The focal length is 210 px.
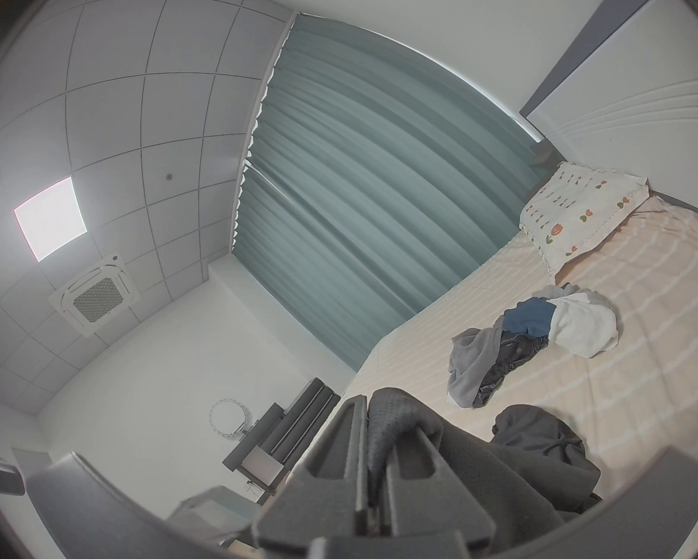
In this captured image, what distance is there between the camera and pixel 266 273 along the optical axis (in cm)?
312.0

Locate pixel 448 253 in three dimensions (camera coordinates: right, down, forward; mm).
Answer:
(801, -214, 1608)

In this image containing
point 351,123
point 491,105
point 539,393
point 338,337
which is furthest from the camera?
point 338,337

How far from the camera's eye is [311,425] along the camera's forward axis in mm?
2463

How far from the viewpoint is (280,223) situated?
97.00 inches

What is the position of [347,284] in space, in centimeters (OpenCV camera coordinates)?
(-2.2, 5.9, 237.4)

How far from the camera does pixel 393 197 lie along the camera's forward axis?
5.367 ft

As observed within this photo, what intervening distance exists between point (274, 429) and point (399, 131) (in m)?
3.332

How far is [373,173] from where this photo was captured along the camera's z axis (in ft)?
5.317

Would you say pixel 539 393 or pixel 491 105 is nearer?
pixel 539 393

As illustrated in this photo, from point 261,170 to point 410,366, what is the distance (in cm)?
246.4

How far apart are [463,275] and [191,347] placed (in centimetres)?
354.4

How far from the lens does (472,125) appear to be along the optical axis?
109.9 centimetres

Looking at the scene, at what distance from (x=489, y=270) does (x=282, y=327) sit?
282.4 centimetres

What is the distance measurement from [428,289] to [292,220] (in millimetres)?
1619

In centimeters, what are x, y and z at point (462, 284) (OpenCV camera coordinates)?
(72.6, 3.2, 125.9)

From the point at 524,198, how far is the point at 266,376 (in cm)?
353.7

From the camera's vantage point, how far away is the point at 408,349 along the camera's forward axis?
1226 millimetres

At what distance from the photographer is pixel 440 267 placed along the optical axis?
1703mm

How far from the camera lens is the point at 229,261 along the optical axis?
331.0 centimetres

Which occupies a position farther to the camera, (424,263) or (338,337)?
(338,337)

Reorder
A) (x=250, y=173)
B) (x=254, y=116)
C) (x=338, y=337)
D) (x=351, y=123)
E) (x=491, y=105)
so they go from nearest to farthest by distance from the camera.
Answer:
(x=491, y=105)
(x=351, y=123)
(x=254, y=116)
(x=250, y=173)
(x=338, y=337)

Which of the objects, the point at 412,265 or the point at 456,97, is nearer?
the point at 456,97
